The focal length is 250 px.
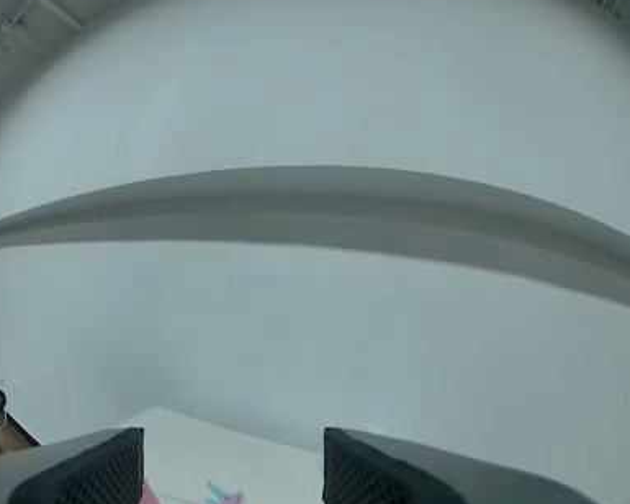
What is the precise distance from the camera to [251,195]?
0.78 meters

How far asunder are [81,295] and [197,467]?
0.93 meters

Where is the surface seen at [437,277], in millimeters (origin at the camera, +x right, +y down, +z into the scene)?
(334, 57, 687)

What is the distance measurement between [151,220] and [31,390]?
134.4 centimetres

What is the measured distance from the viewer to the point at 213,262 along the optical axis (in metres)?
0.74

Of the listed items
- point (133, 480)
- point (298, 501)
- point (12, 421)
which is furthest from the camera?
point (12, 421)

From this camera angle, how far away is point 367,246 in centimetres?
71.8

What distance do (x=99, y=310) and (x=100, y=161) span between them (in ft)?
2.00

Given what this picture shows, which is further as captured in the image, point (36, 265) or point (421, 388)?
point (36, 265)

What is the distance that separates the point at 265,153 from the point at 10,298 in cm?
188.9

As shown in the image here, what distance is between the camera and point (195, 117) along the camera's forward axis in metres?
0.70

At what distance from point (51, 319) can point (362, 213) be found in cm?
147.4

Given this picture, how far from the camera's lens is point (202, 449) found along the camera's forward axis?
0.43 metres

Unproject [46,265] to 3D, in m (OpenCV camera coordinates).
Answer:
(-1.381, -0.015, 0.830)

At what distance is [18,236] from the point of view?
36.47 inches

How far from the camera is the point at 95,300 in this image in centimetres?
74.9

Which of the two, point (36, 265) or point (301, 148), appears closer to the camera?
point (301, 148)

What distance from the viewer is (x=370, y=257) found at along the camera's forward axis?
710mm

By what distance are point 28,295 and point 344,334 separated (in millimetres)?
1703

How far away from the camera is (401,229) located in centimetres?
72.3

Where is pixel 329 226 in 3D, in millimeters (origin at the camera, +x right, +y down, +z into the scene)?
(42, -72, 738)

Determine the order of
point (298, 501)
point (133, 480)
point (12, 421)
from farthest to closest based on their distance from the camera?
point (12, 421) > point (298, 501) > point (133, 480)

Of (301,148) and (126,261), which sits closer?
(301,148)
